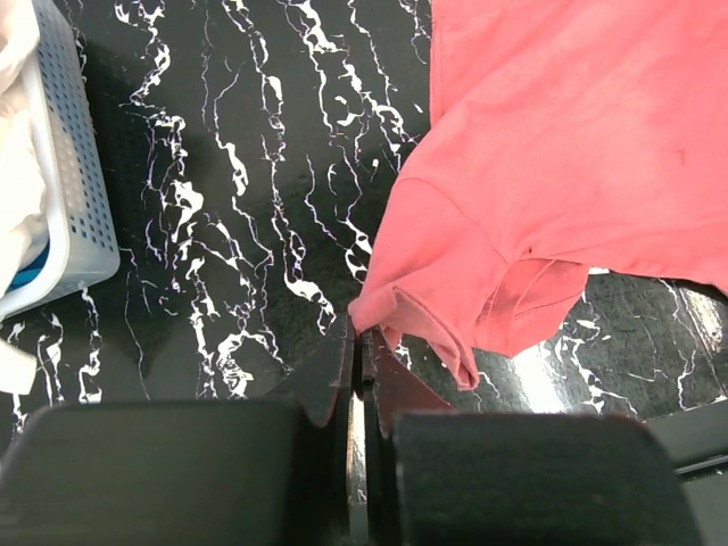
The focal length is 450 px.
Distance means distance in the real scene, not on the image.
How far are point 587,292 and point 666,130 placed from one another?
0.433 ft

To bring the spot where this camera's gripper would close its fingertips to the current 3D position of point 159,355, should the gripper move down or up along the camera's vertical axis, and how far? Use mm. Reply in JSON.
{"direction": "down", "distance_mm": 49}

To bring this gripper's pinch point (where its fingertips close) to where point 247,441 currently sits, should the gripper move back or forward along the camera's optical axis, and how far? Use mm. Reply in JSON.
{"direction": "back", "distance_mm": 105}

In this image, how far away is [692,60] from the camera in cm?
31.9

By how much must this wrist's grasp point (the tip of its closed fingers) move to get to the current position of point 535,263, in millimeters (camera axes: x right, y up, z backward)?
(126, 29, -175)

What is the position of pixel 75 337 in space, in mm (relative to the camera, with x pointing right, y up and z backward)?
(-265, -55, -401)

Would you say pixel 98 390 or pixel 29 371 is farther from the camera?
pixel 98 390

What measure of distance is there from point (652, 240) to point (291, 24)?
35.9 cm

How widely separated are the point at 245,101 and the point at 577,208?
11.80 inches

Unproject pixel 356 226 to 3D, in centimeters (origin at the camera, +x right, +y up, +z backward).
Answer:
(-0.8, 4.2, -37.0)

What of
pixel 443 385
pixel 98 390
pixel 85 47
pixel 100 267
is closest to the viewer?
pixel 443 385

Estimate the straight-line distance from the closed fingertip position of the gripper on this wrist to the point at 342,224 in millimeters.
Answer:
233

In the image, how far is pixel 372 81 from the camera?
1.270ft

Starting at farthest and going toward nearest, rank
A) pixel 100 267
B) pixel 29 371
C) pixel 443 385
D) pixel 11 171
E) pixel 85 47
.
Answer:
pixel 85 47, pixel 100 267, pixel 29 371, pixel 11 171, pixel 443 385

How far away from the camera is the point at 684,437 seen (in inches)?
1.30

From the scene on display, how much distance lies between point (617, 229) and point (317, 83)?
10.87 inches

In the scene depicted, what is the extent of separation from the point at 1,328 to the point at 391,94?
423mm

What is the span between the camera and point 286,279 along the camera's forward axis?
1.228ft

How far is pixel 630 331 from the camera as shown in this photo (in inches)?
12.73

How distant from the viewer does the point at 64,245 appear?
29.3 centimetres

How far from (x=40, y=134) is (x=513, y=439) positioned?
0.38 m

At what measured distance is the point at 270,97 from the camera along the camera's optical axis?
0.40 m

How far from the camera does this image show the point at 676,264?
1.039 feet

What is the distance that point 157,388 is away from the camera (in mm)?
380

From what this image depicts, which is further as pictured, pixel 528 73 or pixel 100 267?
pixel 100 267

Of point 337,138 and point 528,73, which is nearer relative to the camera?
point 528,73

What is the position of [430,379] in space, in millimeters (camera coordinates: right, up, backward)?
(14, -22, -94)
